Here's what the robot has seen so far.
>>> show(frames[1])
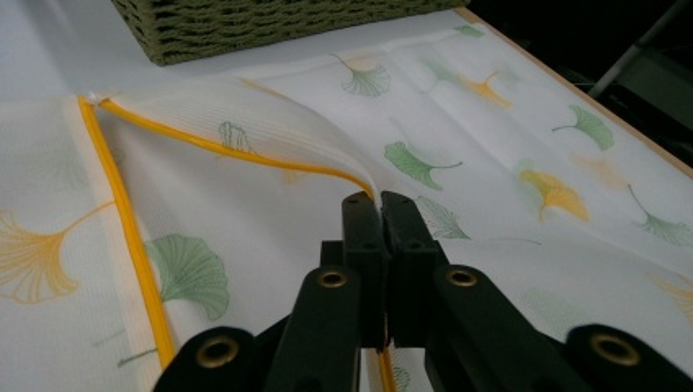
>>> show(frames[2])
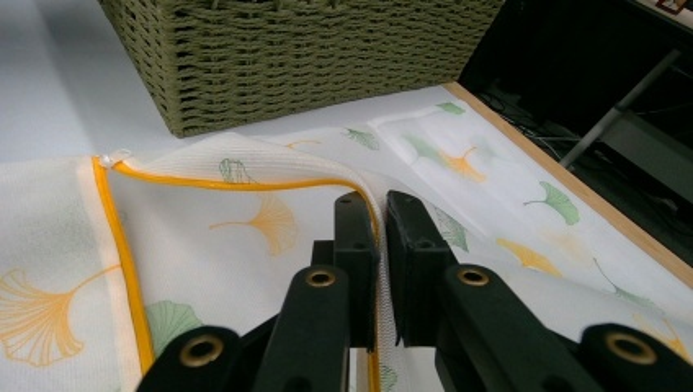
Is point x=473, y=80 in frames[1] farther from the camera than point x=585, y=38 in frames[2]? no
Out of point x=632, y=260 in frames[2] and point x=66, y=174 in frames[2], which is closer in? point x=66, y=174 in frames[2]
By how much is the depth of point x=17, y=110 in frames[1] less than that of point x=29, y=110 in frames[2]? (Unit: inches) 2.4
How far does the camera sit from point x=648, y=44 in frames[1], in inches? 50.2
